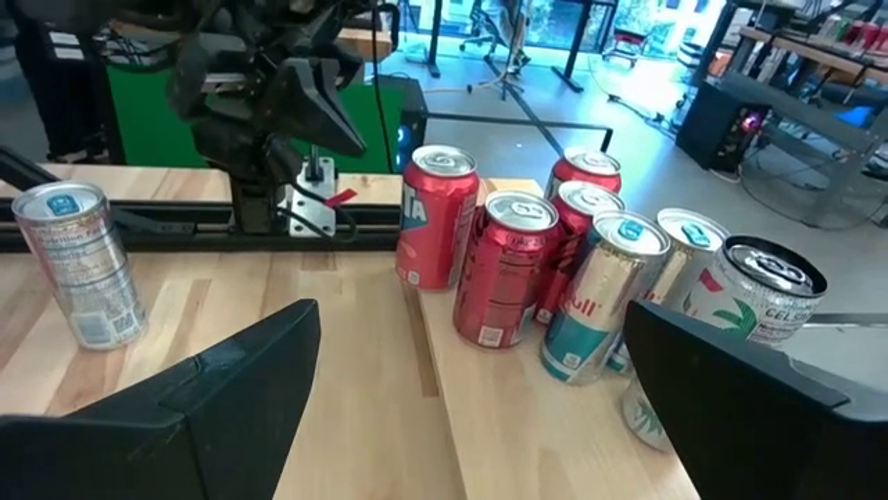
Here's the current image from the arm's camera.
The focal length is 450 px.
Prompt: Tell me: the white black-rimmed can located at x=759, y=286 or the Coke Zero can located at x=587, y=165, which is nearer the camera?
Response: The white black-rimmed can.

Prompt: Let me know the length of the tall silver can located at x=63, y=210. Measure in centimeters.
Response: Approximately 14.0 centimetres.

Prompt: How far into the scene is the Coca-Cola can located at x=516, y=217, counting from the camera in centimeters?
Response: Approximately 31.6 centimetres.

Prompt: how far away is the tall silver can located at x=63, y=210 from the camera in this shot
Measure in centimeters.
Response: Approximately 31.1 centimetres.

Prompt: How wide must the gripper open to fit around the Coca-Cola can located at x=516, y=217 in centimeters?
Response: Approximately 5.6 centimetres.

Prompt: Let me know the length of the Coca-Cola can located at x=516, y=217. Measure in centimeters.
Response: Approximately 12.7 centimetres.

